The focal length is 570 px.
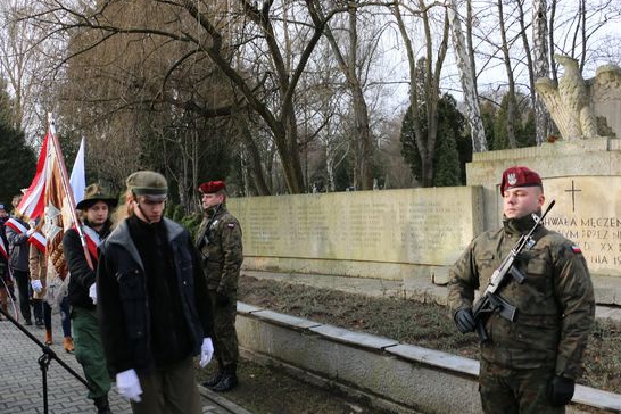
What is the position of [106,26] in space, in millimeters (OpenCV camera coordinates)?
(-3782, -3338, 10543)

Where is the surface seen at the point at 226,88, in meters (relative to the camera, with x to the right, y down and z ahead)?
(-2.05, -2.91, 13.97)

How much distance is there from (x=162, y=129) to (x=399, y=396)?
40.4 feet

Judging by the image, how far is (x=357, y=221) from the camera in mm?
10388

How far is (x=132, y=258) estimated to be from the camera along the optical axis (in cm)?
313

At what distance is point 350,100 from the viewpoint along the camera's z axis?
23182 millimetres

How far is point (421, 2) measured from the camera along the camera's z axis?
12.8 meters

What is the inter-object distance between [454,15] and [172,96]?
27.8ft

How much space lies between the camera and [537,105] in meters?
19.8

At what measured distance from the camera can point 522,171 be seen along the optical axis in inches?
124

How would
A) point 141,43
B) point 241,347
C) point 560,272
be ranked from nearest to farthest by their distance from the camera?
point 560,272 → point 241,347 → point 141,43

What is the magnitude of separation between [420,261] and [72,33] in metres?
7.79

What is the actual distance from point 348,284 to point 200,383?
12.4 ft

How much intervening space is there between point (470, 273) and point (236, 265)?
273cm

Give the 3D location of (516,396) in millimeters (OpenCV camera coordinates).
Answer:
(1103, 1013, 3069)

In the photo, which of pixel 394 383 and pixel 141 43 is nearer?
pixel 394 383

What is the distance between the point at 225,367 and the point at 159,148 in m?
18.2

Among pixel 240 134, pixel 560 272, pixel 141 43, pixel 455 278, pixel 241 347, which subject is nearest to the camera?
pixel 560 272

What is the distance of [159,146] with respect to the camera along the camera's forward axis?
22.5 meters

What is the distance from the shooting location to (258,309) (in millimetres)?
6761

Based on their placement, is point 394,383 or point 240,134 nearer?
point 394,383

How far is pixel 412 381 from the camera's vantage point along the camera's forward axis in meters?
4.59

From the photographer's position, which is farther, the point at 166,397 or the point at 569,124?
the point at 569,124
